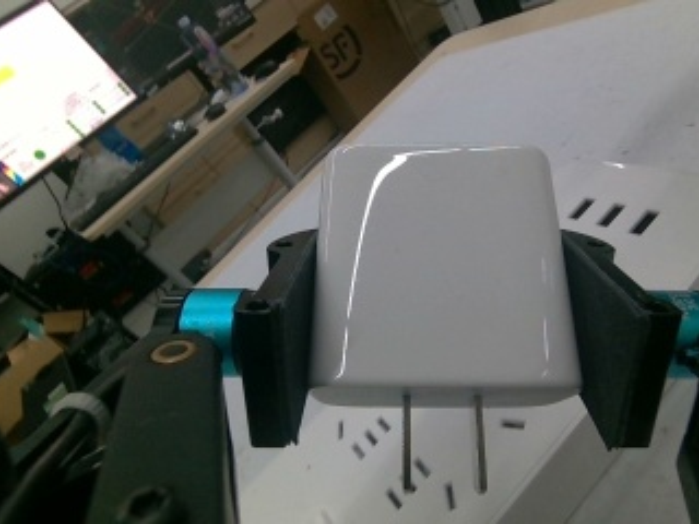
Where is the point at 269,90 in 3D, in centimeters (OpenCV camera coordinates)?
(-23.5, -51.6, 145.1)

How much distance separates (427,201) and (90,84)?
5.671ft

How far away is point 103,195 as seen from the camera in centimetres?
145.7

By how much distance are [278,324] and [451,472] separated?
0.341ft

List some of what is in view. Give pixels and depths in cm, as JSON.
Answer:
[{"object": "power strip", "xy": [684, 234], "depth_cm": 15.1}, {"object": "white charger", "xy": [440, 271], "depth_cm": 7.7}]

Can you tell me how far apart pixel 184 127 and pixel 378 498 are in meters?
1.635

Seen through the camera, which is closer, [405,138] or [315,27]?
[405,138]

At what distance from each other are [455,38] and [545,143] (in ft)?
1.143

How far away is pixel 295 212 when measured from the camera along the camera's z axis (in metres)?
0.450

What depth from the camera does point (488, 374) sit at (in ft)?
0.236

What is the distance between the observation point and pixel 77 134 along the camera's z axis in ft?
5.008

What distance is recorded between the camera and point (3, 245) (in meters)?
2.700

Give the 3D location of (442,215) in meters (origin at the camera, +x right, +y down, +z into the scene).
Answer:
(0.016, -0.008, 0.081)

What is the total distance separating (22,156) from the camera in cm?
146.1

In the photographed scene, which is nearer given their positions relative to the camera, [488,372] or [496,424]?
[488,372]

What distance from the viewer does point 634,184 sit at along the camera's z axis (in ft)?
0.593

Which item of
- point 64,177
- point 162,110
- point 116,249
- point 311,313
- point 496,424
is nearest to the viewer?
point 311,313

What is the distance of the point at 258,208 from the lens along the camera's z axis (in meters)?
2.097
